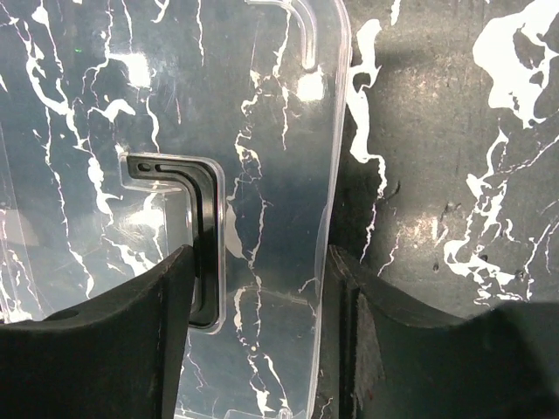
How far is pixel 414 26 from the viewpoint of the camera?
0.402 feet

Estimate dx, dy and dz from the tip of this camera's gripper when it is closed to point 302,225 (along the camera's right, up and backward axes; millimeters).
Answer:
(18, 11, -5)

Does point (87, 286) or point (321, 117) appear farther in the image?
point (87, 286)

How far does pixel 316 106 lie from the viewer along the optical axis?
138 mm

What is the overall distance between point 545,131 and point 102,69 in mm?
181

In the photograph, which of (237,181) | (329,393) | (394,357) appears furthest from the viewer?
(329,393)

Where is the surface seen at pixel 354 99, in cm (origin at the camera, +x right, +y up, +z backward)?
(2.9, 4.4, -13.4)

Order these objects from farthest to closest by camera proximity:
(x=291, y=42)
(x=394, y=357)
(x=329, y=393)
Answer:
(x=329, y=393), (x=291, y=42), (x=394, y=357)

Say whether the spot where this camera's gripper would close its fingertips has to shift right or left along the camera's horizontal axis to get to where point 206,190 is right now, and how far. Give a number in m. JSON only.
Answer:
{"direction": "left", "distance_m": 0.025}

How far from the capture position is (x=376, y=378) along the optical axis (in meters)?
0.074

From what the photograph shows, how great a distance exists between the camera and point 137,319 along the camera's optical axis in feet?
0.254

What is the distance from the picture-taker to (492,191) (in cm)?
13.4

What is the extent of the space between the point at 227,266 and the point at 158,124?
0.242 ft

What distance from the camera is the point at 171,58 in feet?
0.470

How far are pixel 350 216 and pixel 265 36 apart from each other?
0.081m

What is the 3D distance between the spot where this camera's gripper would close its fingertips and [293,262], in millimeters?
20

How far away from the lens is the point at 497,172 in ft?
0.432

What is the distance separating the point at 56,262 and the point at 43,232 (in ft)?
0.059

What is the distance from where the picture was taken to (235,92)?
0.468 feet

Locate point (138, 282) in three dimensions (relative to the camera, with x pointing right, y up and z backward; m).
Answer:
(-0.040, -0.020, -0.097)

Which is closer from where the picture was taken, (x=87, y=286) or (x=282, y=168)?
(x=282, y=168)

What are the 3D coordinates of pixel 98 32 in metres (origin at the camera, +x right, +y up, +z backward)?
(-0.078, 0.077, -0.146)

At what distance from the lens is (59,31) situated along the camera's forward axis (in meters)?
0.150

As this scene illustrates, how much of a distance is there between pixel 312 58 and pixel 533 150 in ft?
0.296

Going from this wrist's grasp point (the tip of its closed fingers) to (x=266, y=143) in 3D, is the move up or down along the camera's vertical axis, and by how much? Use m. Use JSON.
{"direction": "up", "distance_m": 0.046}

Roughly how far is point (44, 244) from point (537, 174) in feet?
0.785

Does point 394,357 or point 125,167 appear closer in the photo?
point 394,357
